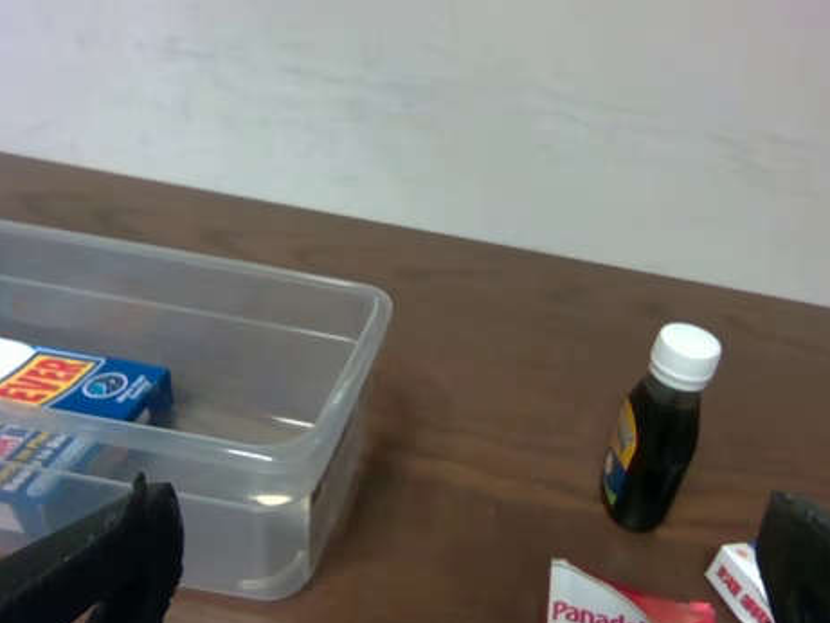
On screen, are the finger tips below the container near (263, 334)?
yes

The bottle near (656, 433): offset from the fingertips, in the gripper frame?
9.1 cm to the right; 9.8 cm down; 16.7 cm forward

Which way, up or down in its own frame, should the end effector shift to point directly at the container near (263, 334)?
down

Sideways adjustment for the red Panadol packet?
5.6 cm to the right

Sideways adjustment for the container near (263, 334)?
11.4 cm to the left

